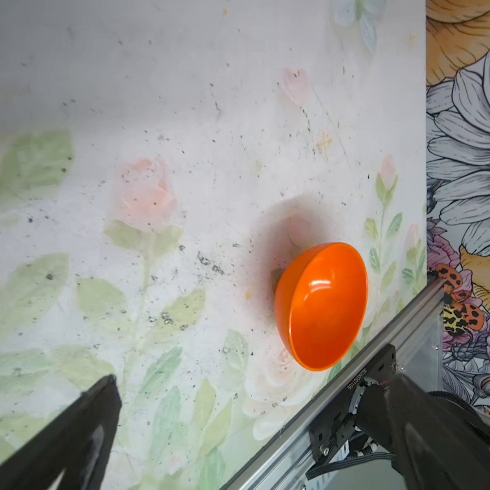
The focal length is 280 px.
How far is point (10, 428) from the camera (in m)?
0.17
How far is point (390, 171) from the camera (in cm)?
39.2
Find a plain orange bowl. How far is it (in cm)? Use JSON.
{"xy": [323, 283], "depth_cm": 28.3}
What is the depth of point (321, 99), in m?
0.29
